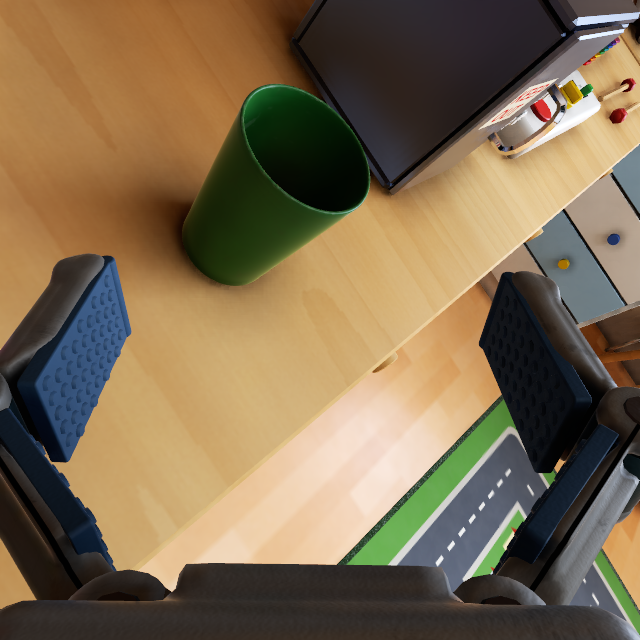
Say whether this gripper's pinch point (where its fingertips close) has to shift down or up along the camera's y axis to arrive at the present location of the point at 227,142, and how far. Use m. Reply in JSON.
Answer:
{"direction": "up", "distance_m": 0.079}

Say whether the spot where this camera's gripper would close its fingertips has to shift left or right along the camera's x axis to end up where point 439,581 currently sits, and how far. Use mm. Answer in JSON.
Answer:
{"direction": "right", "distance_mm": 17}

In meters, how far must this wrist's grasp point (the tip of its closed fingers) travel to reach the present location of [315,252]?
0.233

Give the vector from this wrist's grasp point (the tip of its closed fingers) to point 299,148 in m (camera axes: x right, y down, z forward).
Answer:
(-0.009, -0.092, 0.154)

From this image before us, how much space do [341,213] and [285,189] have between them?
0.081m

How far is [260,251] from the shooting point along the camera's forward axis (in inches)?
10.64

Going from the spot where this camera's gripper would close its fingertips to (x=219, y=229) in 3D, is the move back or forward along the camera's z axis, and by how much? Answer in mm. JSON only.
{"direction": "forward", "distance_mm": 131}

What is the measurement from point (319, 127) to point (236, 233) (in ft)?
0.246

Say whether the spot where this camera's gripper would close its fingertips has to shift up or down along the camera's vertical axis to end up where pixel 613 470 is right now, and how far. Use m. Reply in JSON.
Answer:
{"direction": "down", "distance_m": 0.030}

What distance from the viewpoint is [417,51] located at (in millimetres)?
367

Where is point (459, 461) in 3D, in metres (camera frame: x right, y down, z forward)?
(0.385, 0.390, 1.414)

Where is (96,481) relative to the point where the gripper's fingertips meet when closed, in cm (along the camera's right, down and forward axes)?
(-9.9, 7.9, 9.8)

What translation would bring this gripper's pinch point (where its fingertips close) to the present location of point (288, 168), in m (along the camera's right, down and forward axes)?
(-0.016, -0.084, 0.165)

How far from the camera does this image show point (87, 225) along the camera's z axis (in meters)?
0.277

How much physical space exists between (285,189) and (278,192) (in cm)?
8.7

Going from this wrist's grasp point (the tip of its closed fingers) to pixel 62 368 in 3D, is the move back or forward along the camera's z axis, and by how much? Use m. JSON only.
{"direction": "back", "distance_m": 0.035}

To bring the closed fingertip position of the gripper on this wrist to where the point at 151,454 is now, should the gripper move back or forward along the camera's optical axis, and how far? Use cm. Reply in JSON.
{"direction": "forward", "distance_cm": 11.6}

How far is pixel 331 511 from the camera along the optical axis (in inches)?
44.87

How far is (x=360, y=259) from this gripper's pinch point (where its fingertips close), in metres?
0.258

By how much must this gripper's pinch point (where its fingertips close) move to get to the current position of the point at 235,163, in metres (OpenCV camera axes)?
(-0.036, -0.067, 0.099)
